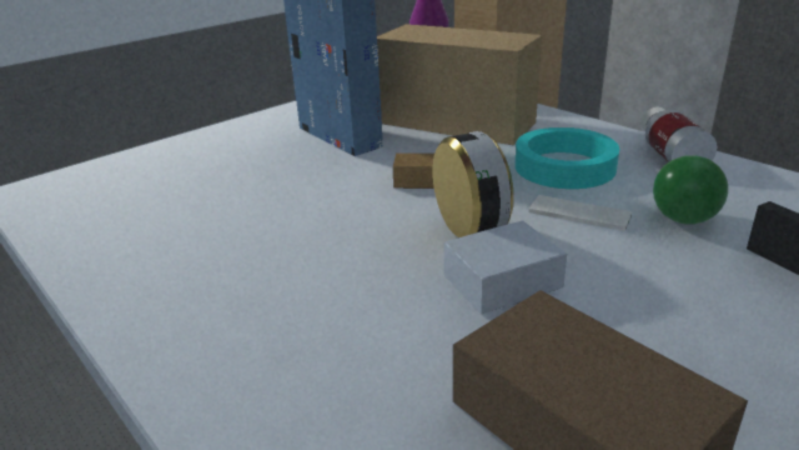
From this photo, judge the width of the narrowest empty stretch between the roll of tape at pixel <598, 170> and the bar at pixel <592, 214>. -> 2.7 centimeters.
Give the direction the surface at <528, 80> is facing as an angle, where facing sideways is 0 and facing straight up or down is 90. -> 0 degrees.
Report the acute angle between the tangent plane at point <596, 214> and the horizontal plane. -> 1 degree.
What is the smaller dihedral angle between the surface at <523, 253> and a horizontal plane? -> 0 degrees.
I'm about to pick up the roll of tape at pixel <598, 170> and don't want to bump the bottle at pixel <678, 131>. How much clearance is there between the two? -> 4.2 centimeters.
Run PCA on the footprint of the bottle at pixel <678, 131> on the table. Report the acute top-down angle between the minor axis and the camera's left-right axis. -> 3 degrees.
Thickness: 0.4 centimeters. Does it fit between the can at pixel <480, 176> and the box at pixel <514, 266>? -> Yes.
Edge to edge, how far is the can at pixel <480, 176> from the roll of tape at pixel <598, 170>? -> 8.3 centimeters.
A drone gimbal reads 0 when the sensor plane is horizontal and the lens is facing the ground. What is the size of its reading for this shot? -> 61 degrees.
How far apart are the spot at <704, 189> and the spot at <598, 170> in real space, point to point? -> 11.2 centimeters.
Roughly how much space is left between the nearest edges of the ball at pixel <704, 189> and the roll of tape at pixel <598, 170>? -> 5.9 centimeters.
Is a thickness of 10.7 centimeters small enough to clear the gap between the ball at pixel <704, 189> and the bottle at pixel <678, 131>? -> No.
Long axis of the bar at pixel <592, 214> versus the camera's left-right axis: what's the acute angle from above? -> 28 degrees.
